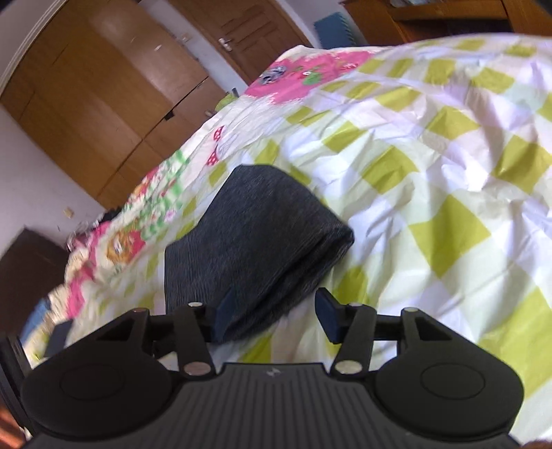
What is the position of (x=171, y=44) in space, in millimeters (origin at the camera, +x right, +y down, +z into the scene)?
(-871, -1634, 1646)

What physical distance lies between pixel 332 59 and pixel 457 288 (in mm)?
812

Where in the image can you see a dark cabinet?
(28, 269)

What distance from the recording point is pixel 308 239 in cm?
20.3

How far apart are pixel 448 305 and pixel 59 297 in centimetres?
142.1

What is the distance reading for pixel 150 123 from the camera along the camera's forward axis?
6.440ft

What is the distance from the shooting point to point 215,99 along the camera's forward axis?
2.03 metres

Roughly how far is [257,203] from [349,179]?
11.5 cm

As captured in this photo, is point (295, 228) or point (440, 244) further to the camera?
point (295, 228)

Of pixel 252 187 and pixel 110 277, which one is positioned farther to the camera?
pixel 110 277

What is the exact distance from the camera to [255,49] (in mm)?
2274

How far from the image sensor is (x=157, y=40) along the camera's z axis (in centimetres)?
158.3

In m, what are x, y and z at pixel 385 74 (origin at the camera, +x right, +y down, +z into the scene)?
(0.219, -0.306, 0.392)

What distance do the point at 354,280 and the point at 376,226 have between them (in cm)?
5.5

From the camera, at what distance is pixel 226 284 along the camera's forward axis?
26.8 centimetres

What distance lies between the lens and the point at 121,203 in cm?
228.4

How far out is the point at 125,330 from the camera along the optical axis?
0.238 ft
